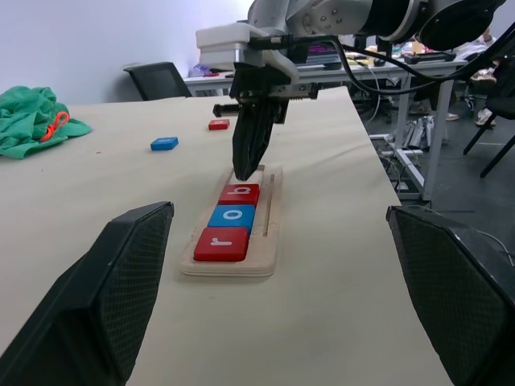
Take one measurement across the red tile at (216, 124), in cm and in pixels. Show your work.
True size ≈ 3.4 cm
Edges: (208, 124), (229, 124)
Apparent size = 229 - 208 = 21 px
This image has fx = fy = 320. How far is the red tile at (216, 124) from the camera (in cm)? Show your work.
Depth = focal length · true size / apparent size = 320 · 3.4 / 21 = 51.8 cm
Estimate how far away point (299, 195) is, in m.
0.268
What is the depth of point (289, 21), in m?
0.275
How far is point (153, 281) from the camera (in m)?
0.083
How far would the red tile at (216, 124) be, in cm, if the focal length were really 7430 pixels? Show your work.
Depth = focal length · true size / apparent size = 7430 · 3.4 / 21 = 1203.0 cm
